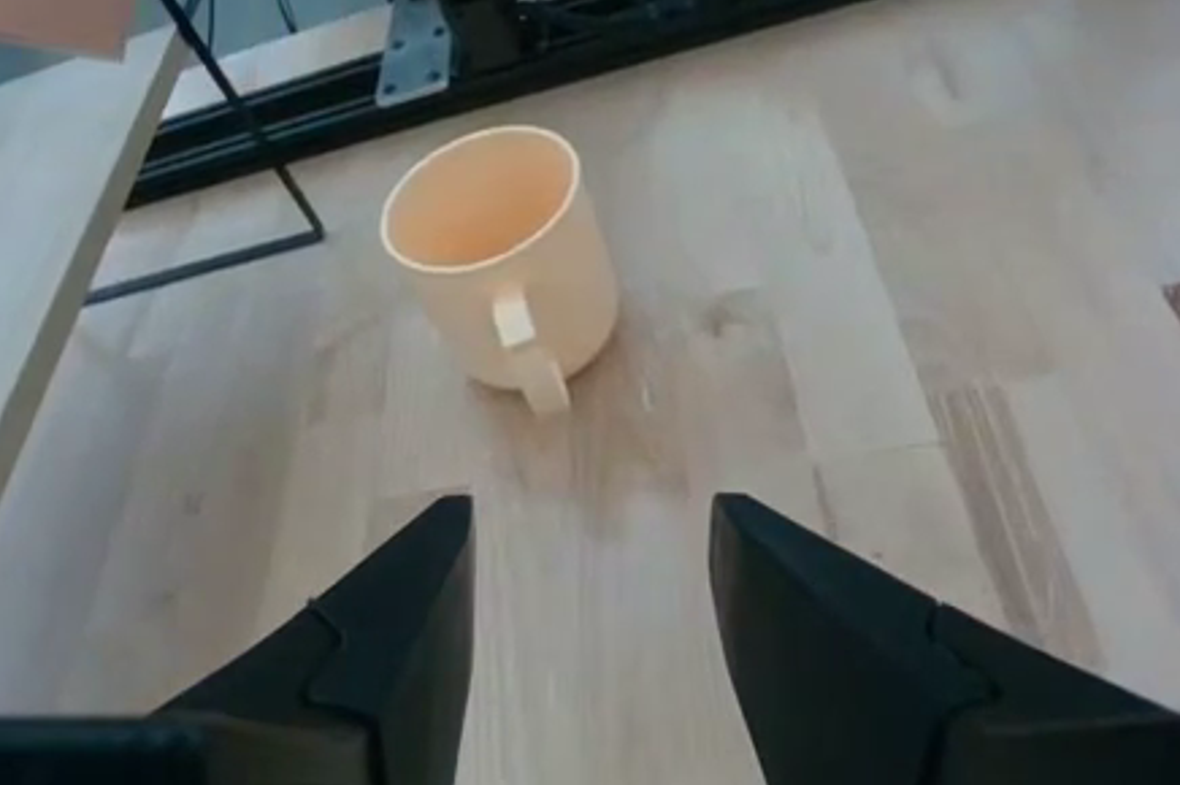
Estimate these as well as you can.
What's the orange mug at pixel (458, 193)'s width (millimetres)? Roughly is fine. 78mm
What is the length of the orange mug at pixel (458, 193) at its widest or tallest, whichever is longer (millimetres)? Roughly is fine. 113mm
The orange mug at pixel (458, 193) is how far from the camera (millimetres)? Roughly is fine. 392mm
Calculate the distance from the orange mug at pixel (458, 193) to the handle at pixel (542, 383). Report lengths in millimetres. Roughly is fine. 105mm
